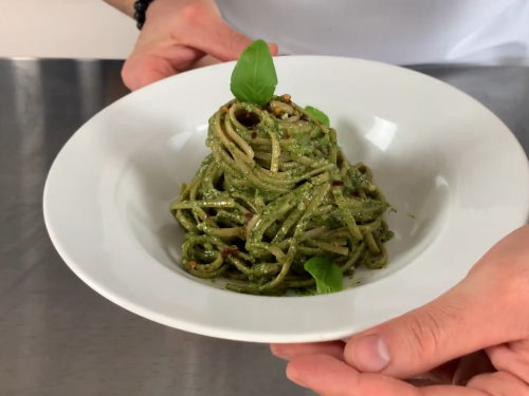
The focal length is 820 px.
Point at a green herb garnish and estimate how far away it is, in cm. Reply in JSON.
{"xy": [254, 75], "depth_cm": 45.6}
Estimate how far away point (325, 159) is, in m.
0.497
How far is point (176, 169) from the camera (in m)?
0.553
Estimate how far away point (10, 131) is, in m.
0.652
